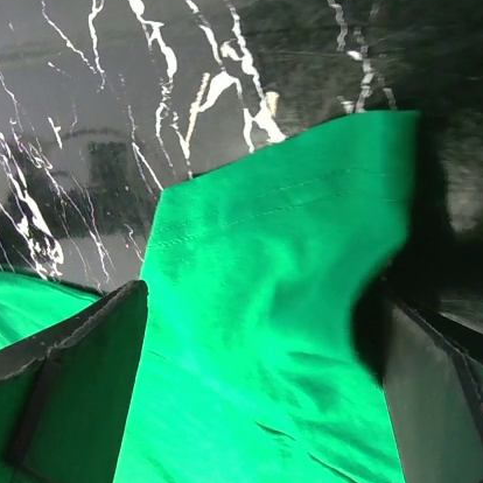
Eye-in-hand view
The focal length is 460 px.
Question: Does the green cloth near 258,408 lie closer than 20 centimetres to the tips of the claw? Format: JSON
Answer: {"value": true}

